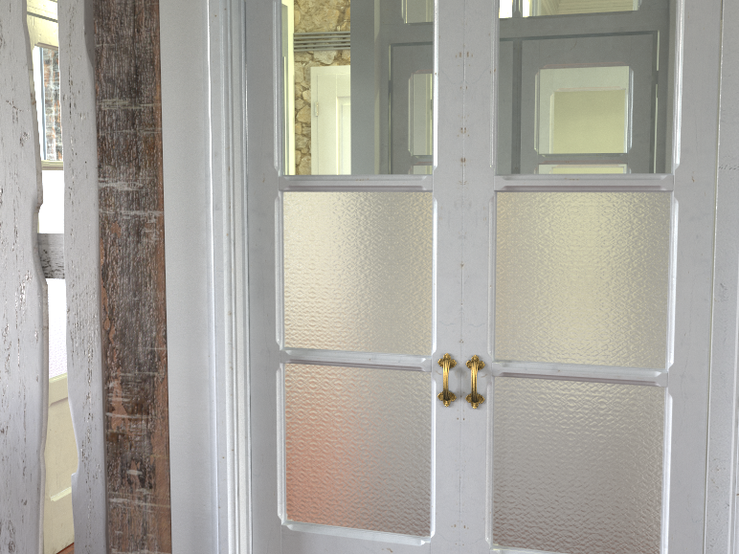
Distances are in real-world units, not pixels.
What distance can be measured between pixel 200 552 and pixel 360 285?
2.55 ft

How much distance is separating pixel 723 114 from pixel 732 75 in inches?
3.1

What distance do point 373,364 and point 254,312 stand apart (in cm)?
32

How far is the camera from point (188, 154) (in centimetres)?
200

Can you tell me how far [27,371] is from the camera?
2.25 meters

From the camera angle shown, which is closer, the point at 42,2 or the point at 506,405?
the point at 506,405

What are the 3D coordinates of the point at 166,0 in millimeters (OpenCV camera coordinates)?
(-476, -647, 1970)

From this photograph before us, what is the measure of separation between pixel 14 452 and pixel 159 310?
0.63 meters

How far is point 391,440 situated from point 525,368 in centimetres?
37

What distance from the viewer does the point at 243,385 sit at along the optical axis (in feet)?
6.74

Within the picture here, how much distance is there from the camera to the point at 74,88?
2.12 metres

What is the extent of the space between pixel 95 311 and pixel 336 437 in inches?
27.6

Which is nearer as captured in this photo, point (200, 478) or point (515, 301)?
point (515, 301)

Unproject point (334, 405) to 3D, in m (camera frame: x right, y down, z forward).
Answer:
(-0.08, 0.30, 2.02)

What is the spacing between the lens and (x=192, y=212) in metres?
2.01

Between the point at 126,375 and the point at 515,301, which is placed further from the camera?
the point at 126,375

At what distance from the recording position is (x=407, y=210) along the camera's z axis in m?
1.92

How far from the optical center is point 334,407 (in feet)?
6.64

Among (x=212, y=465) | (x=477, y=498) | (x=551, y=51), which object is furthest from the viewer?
(x=212, y=465)

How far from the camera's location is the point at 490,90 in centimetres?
182

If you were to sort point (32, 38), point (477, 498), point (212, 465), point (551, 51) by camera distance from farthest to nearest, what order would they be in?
point (32, 38) > point (212, 465) > point (477, 498) > point (551, 51)

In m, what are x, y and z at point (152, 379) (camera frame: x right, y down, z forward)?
(-0.53, 0.25, 2.09)

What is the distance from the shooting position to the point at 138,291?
2.07m
